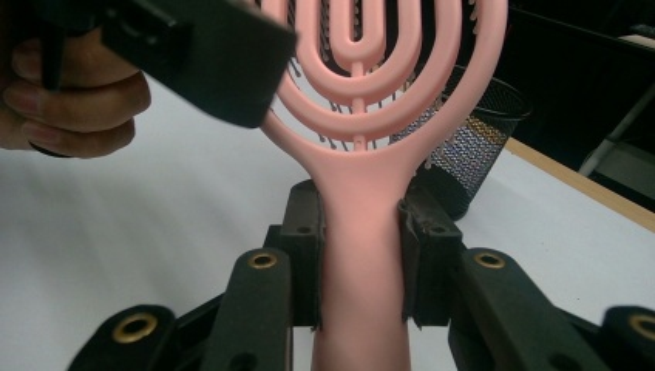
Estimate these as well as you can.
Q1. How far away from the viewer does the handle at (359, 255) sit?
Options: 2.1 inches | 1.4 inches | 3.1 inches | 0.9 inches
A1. 3.1 inches

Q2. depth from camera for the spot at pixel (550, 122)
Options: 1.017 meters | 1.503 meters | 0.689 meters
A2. 1.503 meters

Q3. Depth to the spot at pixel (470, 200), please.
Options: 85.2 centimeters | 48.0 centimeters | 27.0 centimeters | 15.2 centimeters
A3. 27.0 centimeters

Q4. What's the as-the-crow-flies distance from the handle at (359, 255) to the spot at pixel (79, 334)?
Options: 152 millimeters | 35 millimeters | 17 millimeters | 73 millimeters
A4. 152 millimeters

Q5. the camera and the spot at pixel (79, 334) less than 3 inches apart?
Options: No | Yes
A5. No

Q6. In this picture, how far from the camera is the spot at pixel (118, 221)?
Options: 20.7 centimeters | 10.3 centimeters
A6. 20.7 centimeters

